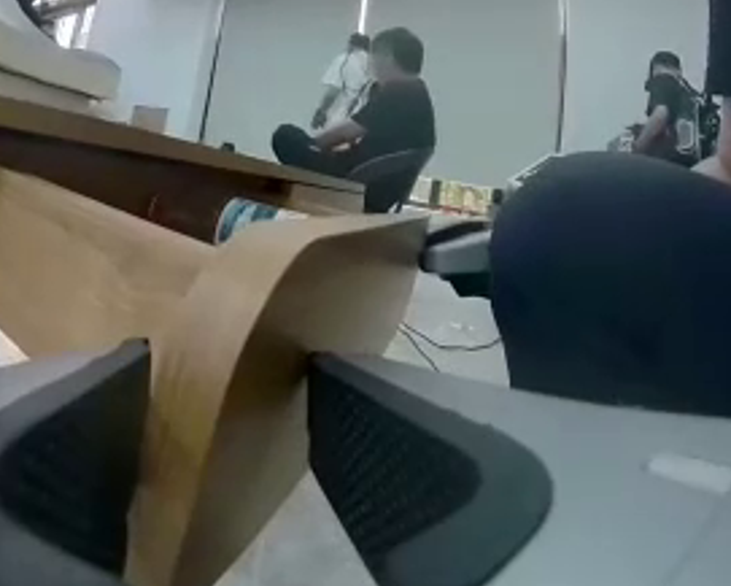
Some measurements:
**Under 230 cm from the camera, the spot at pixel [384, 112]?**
Yes

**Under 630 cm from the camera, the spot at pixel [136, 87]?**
Yes

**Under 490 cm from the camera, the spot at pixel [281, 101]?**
Yes

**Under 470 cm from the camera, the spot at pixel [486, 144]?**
Yes

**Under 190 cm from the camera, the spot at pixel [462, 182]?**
No

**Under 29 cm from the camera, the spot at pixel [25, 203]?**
Yes

